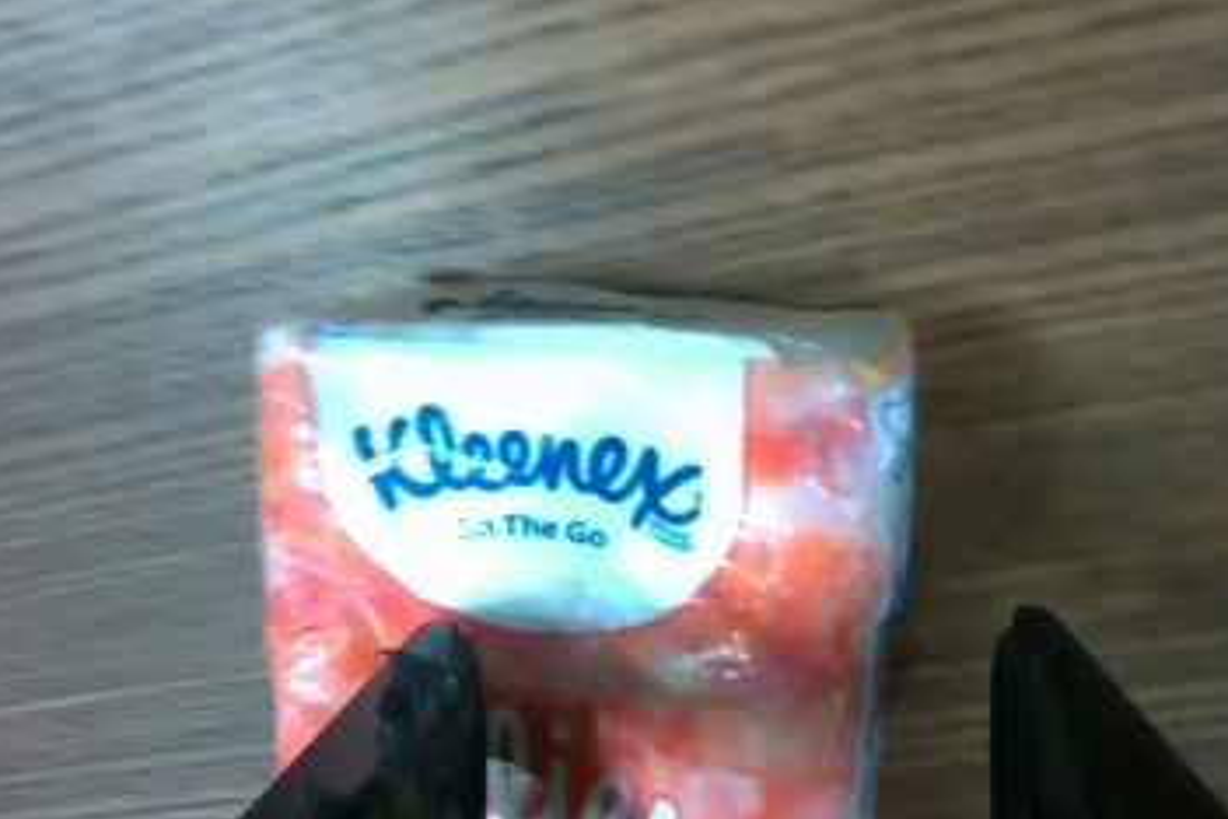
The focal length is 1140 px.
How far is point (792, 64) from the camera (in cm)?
11.1
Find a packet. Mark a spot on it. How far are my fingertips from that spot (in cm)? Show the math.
Where the fingertips would meet: pixel (756, 681), depth ~ 9.5 cm
Packet: pixel (593, 470), depth ~ 8.8 cm
Ahead = object depth - fingertip depth = 8.8 - 9.5 = -0.7 cm
Right of the fingertips ~ -1.3 cm
Down from the fingertips ~ -1.9 cm
Straight-line distance = sqrt(ahead**2 + right**2 + down**2) = sqrt((-0.7)**2 + (-1.3)**2 + (-1.9)**2) = 2.4 cm
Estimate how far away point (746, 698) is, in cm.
8.9
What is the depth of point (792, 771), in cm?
9.0
